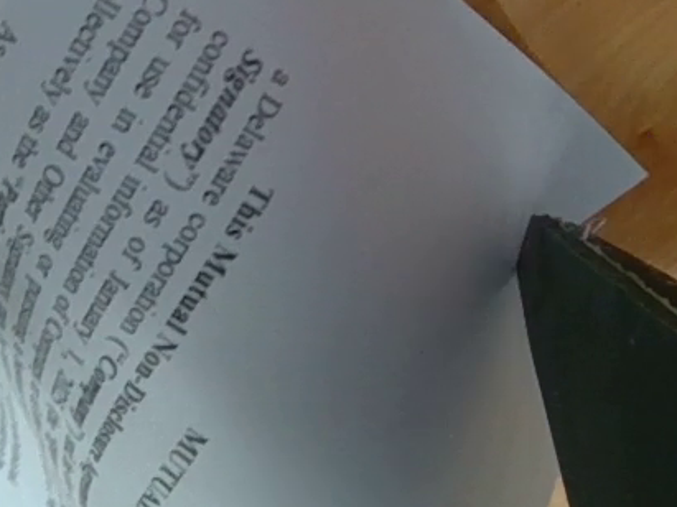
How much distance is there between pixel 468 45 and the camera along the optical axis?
0.479ft

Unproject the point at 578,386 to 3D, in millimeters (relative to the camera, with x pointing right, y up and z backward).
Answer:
(28, -15, -132)

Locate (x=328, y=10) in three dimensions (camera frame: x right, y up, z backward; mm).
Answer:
(-2, 34, -145)

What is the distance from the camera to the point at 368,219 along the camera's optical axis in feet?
0.511

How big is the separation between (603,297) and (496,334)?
44 millimetres

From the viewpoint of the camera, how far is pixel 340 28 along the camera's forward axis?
14.6cm

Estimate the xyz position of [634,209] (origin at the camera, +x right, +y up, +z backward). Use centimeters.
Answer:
(4.1, 0.7, -15.3)

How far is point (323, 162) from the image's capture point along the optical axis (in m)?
0.153

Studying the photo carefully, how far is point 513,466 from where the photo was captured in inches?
7.06

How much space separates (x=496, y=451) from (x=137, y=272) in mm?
63

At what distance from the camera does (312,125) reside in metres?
0.152

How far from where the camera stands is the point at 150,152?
0.160 metres

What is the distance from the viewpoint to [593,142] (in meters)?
0.149

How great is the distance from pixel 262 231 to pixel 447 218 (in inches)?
1.06

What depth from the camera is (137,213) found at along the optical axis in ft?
0.541

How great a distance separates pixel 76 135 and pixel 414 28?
0.056 meters

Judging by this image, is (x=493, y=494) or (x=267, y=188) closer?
(x=267, y=188)
